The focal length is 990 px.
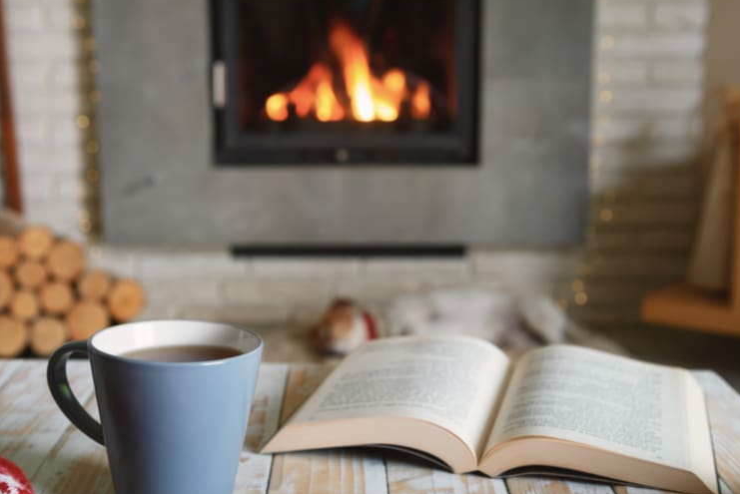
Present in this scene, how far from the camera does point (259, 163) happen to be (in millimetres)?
2519

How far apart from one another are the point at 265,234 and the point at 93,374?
77.6 inches

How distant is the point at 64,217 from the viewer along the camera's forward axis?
2.63 meters

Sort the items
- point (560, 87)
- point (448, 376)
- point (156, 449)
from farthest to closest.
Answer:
point (560, 87)
point (448, 376)
point (156, 449)

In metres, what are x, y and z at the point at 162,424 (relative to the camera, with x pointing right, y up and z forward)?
(-0.12, -0.11, 0.58)

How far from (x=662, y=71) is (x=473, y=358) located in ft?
6.27

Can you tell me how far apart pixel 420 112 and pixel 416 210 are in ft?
0.82

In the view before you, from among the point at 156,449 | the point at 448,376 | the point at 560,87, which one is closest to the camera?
the point at 156,449

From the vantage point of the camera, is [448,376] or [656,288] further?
[656,288]

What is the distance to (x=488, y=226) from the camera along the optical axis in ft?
8.39

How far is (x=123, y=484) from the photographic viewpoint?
1.96 ft

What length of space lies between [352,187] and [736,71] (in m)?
1.04

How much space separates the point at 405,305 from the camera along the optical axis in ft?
7.66

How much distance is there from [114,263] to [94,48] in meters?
0.57

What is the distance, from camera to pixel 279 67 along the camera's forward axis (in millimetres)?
2500

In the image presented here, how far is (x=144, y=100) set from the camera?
2.49m

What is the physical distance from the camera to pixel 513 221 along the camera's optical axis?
2.55 m

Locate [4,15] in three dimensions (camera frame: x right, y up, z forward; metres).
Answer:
(-0.94, 0.60, 2.52)

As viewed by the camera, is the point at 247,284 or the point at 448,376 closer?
the point at 448,376

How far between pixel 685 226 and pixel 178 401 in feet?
7.55

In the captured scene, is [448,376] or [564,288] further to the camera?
[564,288]

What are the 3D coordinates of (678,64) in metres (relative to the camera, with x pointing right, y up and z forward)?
(0.79, 0.47, 2.56)

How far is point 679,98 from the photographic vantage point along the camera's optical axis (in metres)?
2.58
